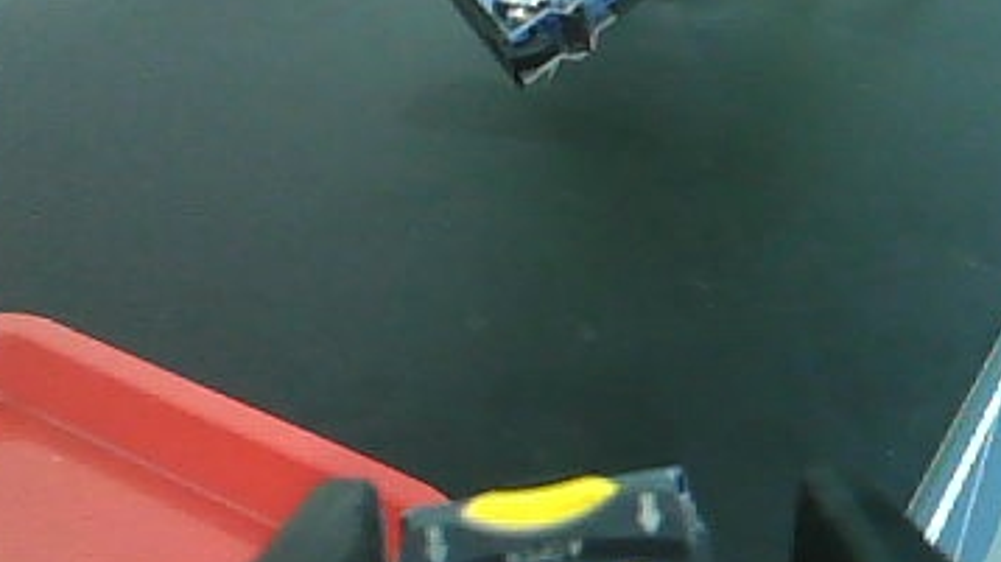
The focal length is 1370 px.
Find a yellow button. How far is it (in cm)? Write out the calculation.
Pixel: (552, 507)
Endpoints: (466, 519), (609, 496)
Apparent size = √((609 - 466)² + (519 - 496)²) = 145 px
True size ≈ 1.3 cm
Depth = focal length · true size / apparent size = 1370 · 1.3 / 145 = 12.3 cm
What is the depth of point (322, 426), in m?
0.57
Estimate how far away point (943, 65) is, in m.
0.97
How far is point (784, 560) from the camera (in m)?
0.54
